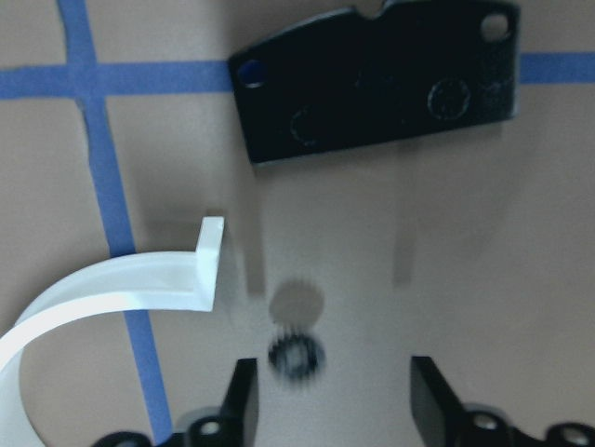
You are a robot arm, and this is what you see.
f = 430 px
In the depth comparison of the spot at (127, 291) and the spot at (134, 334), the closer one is the spot at (127, 291).
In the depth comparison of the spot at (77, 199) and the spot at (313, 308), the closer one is the spot at (77, 199).
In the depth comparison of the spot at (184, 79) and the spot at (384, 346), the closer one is the spot at (184, 79).
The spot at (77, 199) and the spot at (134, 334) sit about 6.4 cm from each other.
